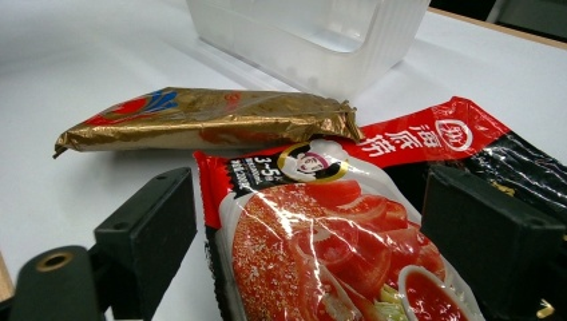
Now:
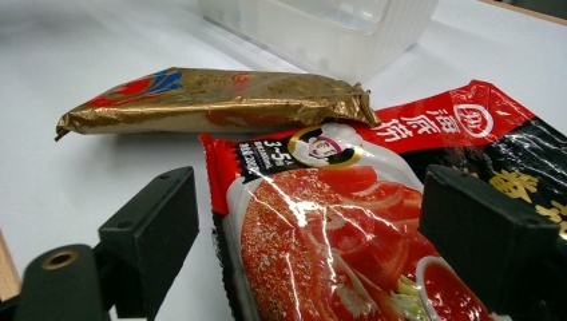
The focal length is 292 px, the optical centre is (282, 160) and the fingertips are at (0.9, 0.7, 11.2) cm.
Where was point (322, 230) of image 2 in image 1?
[309, 242]
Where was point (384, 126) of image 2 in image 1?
[369, 142]
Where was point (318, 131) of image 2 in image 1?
[307, 147]
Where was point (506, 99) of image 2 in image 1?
[484, 115]
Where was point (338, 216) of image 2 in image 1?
[324, 228]
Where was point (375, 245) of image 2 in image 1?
[358, 256]
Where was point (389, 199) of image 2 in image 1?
[373, 212]
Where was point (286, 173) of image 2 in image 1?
[275, 188]
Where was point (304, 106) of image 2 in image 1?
[292, 124]
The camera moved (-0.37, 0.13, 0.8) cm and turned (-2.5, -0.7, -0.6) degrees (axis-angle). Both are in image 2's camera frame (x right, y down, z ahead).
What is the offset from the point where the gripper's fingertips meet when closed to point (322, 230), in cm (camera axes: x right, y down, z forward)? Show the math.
Match in image 1: (309, 242)
Lens distortion: small
With the camera's turn undone = (309, 242) rotated by (2.5, 0.7, 0.6) degrees = (311, 229)
Shift in x = 311 − 322 = -11 px
Pixels from centre = 311 − 282 = 29 px
Depth = (focal length × move right − pixels from centre × move ahead) / shift = (292 × (-0.37) − 29 × 0.8) / (-11) = (-108.04 − 23.2) / (-11) = -131.24 / (-11) = 11.9 cm
Right of the camera = (x − centre x) × depth / focal length = (322 − 282) × 11.9 / 292 = 1.6 cm
Down from the camera = (y − centre y) × depth / focal length = (230 − 160) × 11.9 / 292 = 2.9 cm
From the fingertips = (right, down, depth) − fingertips = (1.6, 2.9, 11.9) − (0.9, 0.7, 11.2) = (0.7, 2.2, 0.7) cm
Between the fingers? no
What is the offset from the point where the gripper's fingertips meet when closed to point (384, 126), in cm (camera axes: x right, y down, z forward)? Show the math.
Match in image 1: (369, 142)
Lens distortion: small
With the camera's turn undone = (369, 142) rotated by (2.5, 0.7, 0.6) degrees = (373, 130)
Shift in x = 373 − 384 = -11 px
Pixels from centre = 373 − 282 = 91 px
Depth = (focal length × move right − pixels from centre × move ahead) / shift = (292 × (-0.37) − 91 × 0.8) / (-11) = (-108.04 − 72.8) / (-11) = -180.84 / (-11) = 16.4 cm
Right of the camera = (x − centre x) × depth / focal length = (384 − 282) × 16.4 / 292 = 5.7 cm
Down from the camera = (y − centre y) × depth / focal length = (126 − 160) × 16.4 / 292 = -1.9 cm
From the fingertips = (right, down, depth) − fingertips = (5.7, -1.9, 16.4) − (0.9, 0.7, 11.2) = (4.8, -2.6, 5.2) cm
Between the fingers? no
